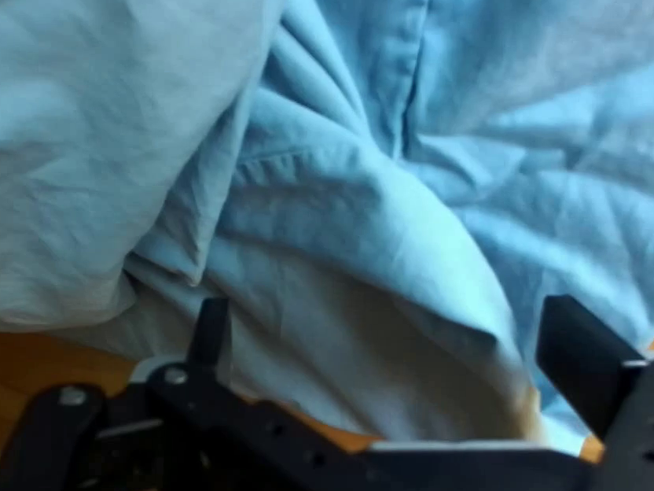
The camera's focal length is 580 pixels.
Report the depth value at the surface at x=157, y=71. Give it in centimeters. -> 12.0 centimeters
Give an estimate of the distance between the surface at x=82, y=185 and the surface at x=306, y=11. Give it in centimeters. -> 7.0 centimeters
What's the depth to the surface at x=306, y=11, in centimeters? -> 14.3 centimeters
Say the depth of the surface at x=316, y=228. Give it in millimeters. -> 154 millimeters
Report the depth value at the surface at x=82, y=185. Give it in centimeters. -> 13.7 centimeters
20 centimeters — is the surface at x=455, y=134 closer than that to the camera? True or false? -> true
